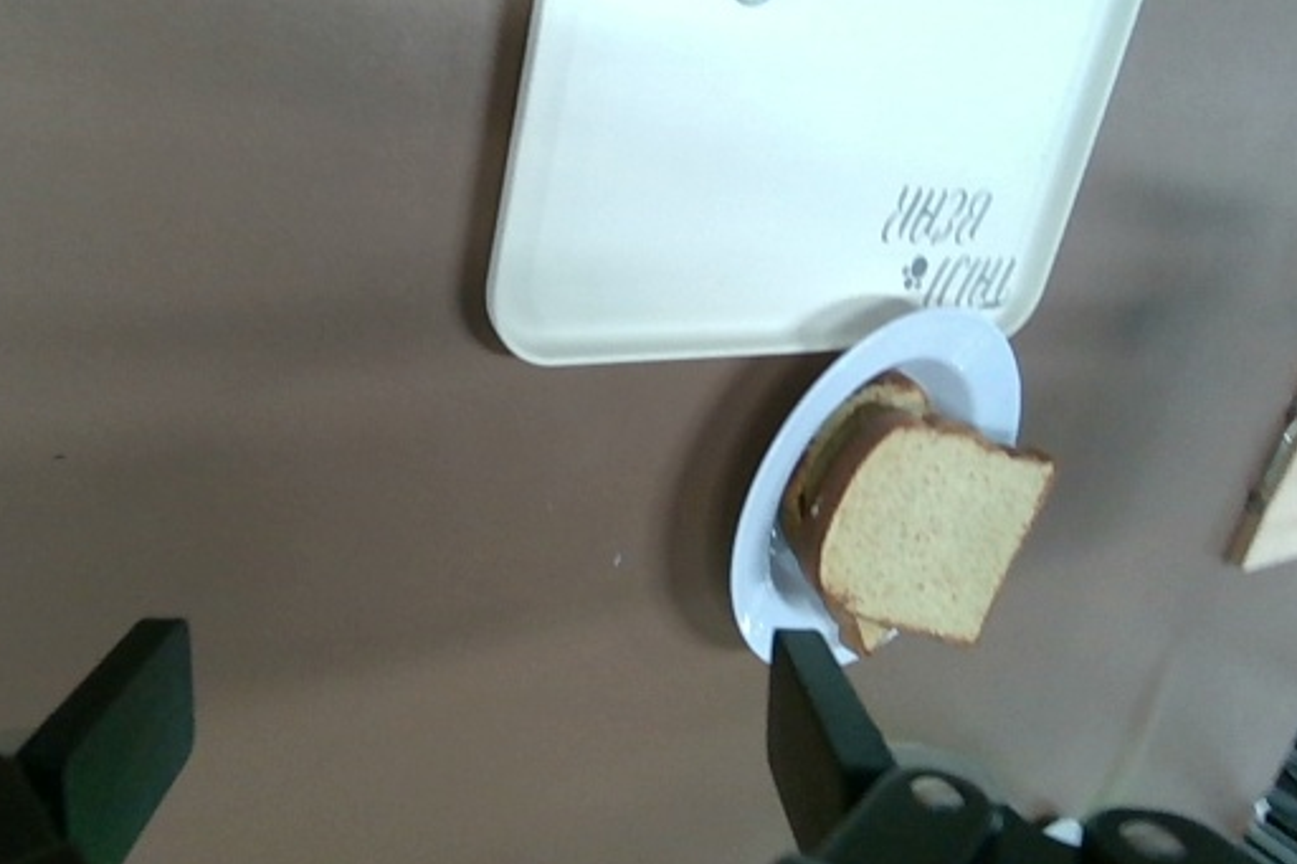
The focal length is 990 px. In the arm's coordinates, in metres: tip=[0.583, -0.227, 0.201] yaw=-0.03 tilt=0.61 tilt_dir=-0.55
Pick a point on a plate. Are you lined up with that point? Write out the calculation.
Plate: pixel (956, 355)
Where the gripper would land if lowered vertically: (194, 306)
Error right in the picture ≈ 0.379 m
Error up in the picture ≈ -0.101 m
Picture right, in the arm's axes = (cos(yaw), sin(yaw)) = (cos(-0.03), sin(-0.03)) = (1.000, -0.030)
Picture up, in the arm's axes = (-sin(yaw), cos(yaw)) = (0.030, 1.000)
Move = error right × picture right + error up × picture up = 0.379 × (1.000, -0.030) + (-0.101) × (0.030, 1.000) = (0.376, -0.112) m
Target = tip + move = (0.583, -0.227) + (0.376, -0.112) = (0.959, -0.339) m
Length of the move = √(0.376² + (-0.112)²) = 0.392 m
Lined up (within 0.02 m)? 0.392 ≥ 0.02, so no
